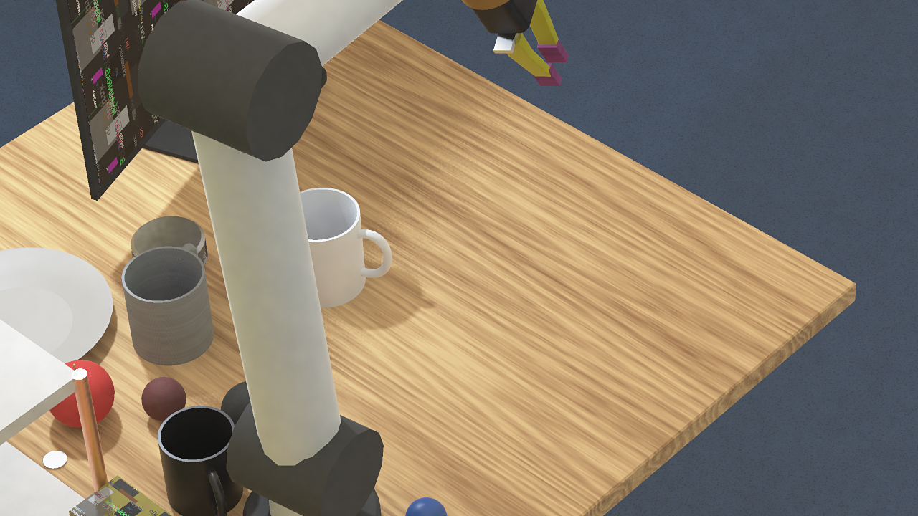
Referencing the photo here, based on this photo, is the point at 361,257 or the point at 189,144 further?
the point at 189,144

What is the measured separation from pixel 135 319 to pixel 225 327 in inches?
4.57

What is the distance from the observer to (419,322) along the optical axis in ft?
9.24

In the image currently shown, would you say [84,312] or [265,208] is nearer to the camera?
[265,208]

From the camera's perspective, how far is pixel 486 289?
285.2 centimetres

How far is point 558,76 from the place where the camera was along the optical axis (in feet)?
8.75

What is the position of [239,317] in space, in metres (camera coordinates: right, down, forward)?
(-0.202, 0.055, 2.329)

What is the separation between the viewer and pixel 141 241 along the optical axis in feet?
9.46

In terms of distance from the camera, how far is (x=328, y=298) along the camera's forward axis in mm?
2831

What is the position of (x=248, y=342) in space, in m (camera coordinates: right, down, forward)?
(-0.195, 0.078, 2.346)

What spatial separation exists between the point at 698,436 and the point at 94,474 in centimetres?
147.8

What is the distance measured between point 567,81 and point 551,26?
183.7 cm

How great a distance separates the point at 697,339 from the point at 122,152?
26.79 inches

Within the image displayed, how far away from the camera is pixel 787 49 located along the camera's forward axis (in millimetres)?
4526

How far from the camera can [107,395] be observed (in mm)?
2690

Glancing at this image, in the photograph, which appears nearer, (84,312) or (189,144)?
(84,312)

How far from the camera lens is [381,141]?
3053mm
